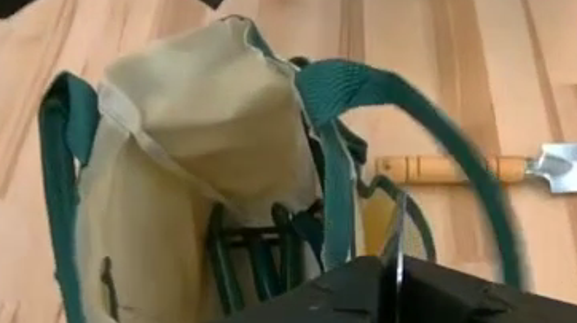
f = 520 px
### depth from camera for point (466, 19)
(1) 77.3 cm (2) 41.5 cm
2

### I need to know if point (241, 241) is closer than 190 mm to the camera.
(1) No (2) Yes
1

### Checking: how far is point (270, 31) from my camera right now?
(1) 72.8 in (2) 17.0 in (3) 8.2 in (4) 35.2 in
2

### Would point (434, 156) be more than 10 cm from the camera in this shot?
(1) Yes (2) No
1

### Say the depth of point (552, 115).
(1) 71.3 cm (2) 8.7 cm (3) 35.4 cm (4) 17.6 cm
3

